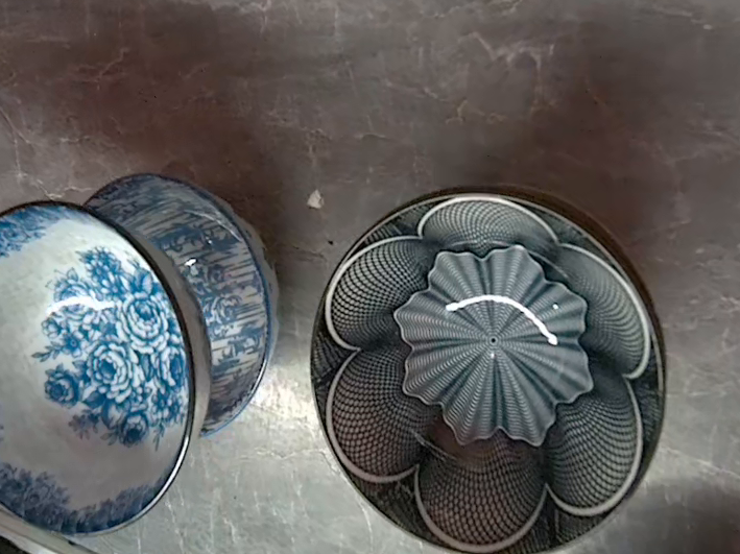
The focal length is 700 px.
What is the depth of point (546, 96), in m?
0.307
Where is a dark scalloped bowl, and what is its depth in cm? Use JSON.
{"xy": [492, 372], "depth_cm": 27.1}
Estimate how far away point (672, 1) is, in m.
0.285
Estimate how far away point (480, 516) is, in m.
0.245
